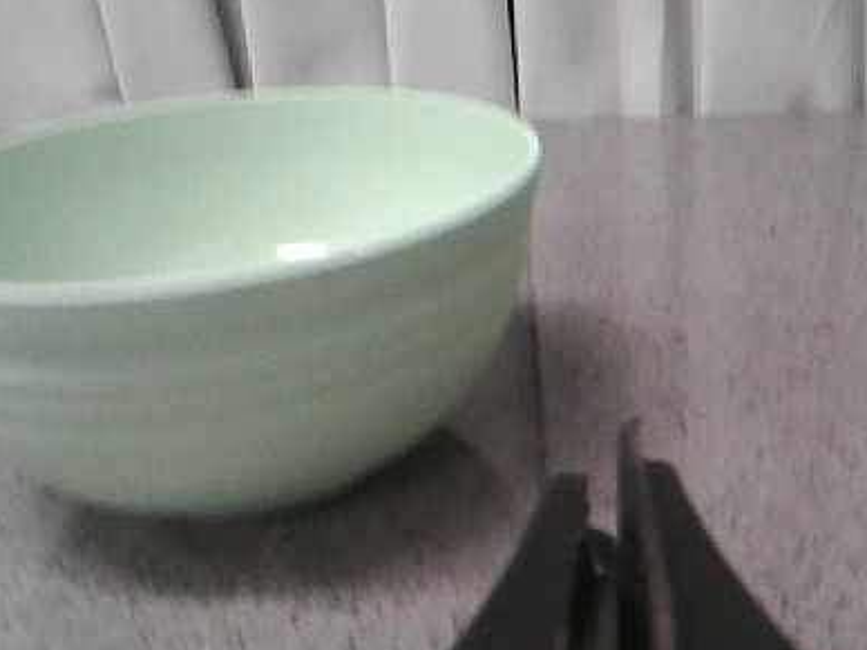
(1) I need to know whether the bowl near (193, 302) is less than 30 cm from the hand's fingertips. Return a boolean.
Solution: True
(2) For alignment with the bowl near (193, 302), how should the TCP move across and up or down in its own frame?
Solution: 9.5 cm left, 2.8 cm down
